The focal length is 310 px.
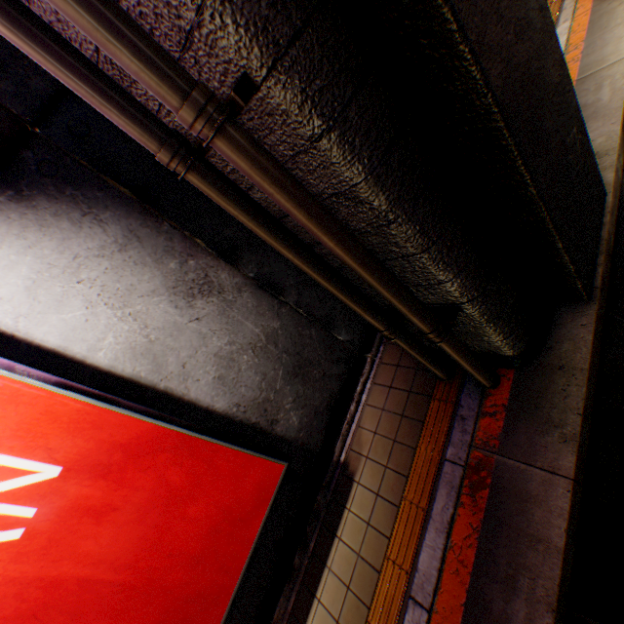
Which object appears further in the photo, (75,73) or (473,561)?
(473,561)

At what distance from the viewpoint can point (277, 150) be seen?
83.0 inches

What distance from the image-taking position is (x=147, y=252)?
10.6 feet

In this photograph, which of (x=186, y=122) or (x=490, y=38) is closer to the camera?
(x=186, y=122)

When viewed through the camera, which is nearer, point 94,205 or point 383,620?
point 94,205

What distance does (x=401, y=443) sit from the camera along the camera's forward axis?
13.4 ft

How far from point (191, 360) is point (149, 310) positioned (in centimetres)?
70

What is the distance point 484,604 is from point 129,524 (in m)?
3.15

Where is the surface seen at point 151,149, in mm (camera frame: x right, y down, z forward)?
(-1042, -1055, 2027)

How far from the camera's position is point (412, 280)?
290 centimetres

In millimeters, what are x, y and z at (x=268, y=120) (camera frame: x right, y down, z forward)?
(-265, -1172, 1908)

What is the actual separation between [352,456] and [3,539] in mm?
3622

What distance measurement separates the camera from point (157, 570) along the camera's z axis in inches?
105

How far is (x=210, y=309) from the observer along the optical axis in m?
3.64

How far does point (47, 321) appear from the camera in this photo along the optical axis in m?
2.76

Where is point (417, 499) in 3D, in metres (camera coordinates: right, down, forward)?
(1.21, 2.14, 3.56)

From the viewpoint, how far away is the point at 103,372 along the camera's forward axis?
9.91 feet

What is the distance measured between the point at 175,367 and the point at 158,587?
75.5 inches

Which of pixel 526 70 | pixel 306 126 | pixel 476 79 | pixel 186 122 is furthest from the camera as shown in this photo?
pixel 526 70

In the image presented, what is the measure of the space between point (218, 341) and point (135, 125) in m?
2.33

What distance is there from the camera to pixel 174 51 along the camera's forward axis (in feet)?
5.71

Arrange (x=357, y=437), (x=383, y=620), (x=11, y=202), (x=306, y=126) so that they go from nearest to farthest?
(x=306, y=126) < (x=11, y=202) < (x=383, y=620) < (x=357, y=437)

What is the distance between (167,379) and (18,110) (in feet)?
8.87
